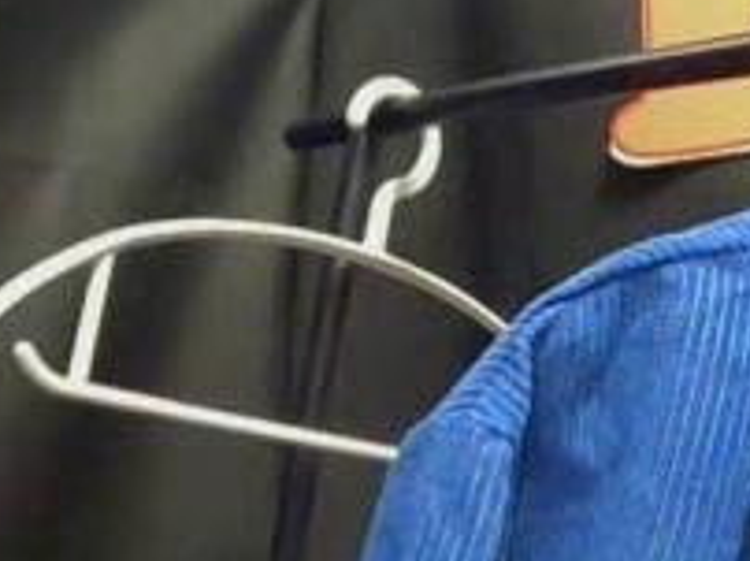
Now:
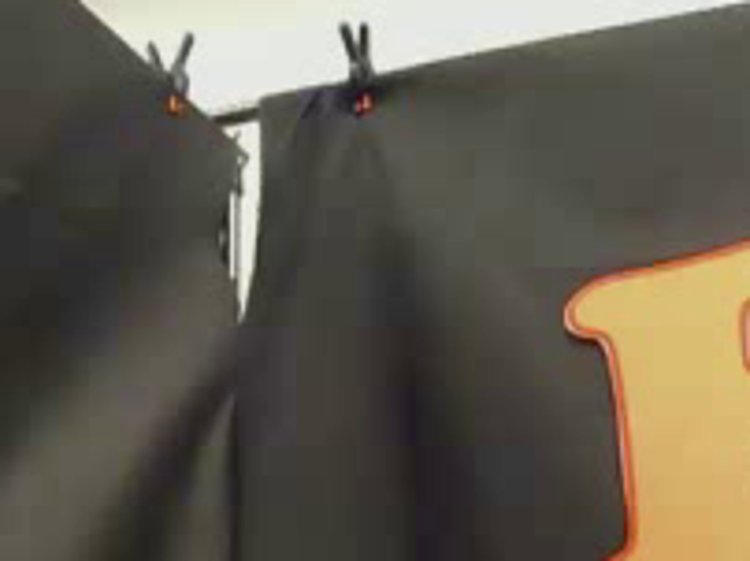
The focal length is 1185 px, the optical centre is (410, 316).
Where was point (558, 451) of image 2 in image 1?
[591, 24]
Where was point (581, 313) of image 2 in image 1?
out of view
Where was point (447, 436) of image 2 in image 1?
[499, 15]
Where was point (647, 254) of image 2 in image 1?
out of view
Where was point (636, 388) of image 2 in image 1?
out of view
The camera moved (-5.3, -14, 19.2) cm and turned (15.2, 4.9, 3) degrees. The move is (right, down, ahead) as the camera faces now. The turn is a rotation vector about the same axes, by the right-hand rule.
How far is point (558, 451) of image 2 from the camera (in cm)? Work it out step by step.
In image 1: (591, 24)
Lens distortion: too large to triangulate
Estimated depth: about 90.7 cm
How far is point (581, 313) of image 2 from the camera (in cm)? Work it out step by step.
In image 1: out of view, so can't triangulate
Estimated depth: about 96.1 cm
